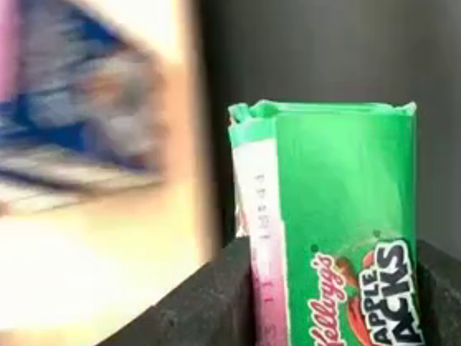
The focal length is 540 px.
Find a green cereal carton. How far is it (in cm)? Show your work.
Pixel: (323, 154)
Endpoints: (255, 285), (414, 276)
Apparent size = sqrt((414 - 255)^2 + (285 - 276)^2) = 159 px
Physical size ≈ 2.5 cm
Depth = focal length * physical size / apparent size = 540 * 2.5 / 159 = 8.5 cm
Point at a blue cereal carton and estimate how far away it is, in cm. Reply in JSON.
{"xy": [37, 105], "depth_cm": 19.7}
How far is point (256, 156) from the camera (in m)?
0.09
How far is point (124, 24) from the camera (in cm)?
32.5
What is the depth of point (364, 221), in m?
0.08
